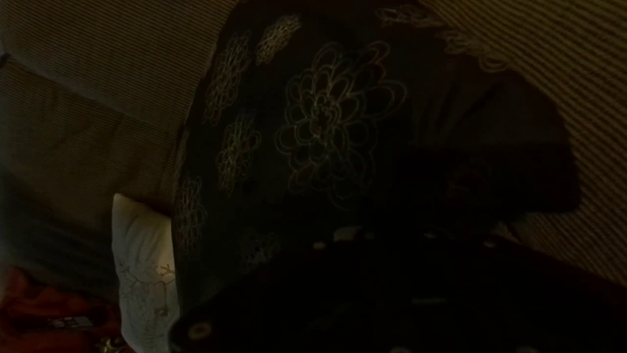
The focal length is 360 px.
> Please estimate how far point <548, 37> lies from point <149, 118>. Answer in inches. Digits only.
22.2
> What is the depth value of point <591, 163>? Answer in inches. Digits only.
10.5
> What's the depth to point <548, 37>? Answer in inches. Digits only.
12.2
